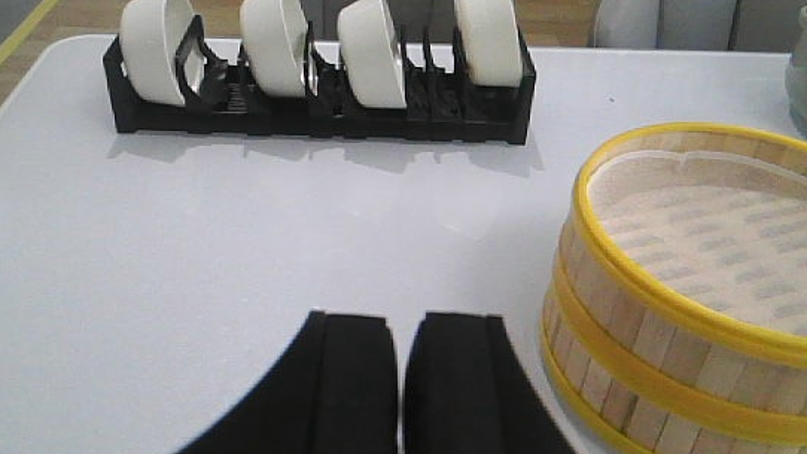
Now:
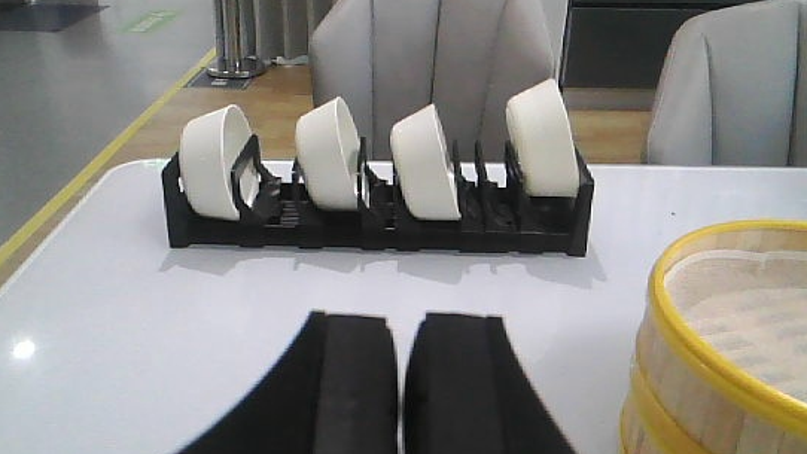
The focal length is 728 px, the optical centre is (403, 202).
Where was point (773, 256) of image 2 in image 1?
[692, 156]
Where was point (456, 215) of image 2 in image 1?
[402, 103]
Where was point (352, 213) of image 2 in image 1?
[299, 100]
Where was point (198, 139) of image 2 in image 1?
[139, 22]
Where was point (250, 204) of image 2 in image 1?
[196, 89]
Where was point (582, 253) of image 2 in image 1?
[522, 142]
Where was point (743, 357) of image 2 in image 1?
[653, 254]
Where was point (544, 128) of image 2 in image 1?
[490, 18]
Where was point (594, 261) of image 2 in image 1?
[533, 149]
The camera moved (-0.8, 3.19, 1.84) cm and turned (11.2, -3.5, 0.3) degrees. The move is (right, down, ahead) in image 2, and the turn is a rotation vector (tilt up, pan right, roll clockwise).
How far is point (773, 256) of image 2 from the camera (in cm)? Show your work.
Same point in image 1: (692, 156)
Lens distortion: small
With the camera's turn undone = (692, 156) rotated by (-11.2, 3.5, -0.3) degrees = (747, 298)
Disparity in y = 298 - 256 = 42 px
Pixels from centre = 298 - 202 = 96 px
Depth = (focal length × move down - pixels from centre × move ahead) / disparity = (728 × 3.19 - 96 × 1.84) / 42 = (2322.32 - 176.64) / 42 = 2145.68 / 42 = 51.1 cm
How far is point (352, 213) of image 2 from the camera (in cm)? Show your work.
Same point in image 1: (299, 100)
Lens distortion: small
With the camera's turn undone = (299, 100) rotated by (-11.2, 3.5, -0.3) degrees = (345, 244)
Disparity in y = 244 - 213 = 31 px
Pixels from centre = 244 - 202 = 42 px
Depth = (focal length × move down - pixels from centre × move ahead) / disparity = (728 × 3.19 - 42 × 1.84) / 31 = (2322.32 - 77.28) / 31 = 2245.04 / 31 = 72.4 cm
